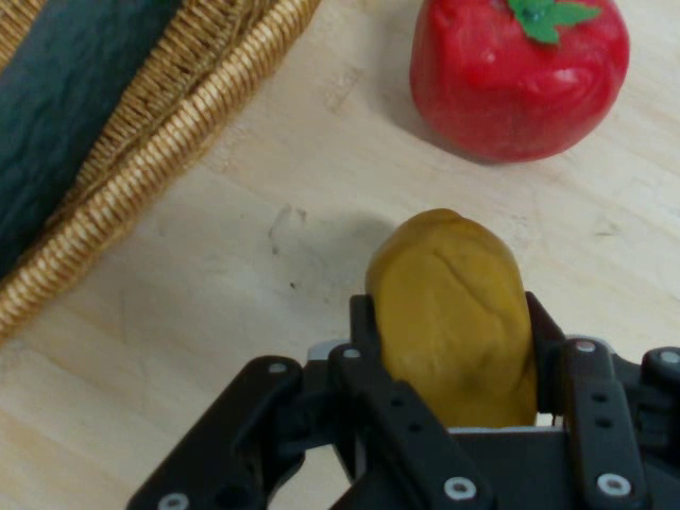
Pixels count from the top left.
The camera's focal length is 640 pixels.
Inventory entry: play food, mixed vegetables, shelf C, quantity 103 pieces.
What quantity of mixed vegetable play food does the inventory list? The inventory lists 103 pieces.
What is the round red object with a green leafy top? A toy tomato
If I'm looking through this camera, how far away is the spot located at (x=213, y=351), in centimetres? 25.2 centimeters
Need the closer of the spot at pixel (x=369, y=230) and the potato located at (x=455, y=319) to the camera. the potato located at (x=455, y=319)
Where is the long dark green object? It is in the woven basket.
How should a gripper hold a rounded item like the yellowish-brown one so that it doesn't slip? Grip it evenly from both sides around its middle, with gentle but steady pressure.
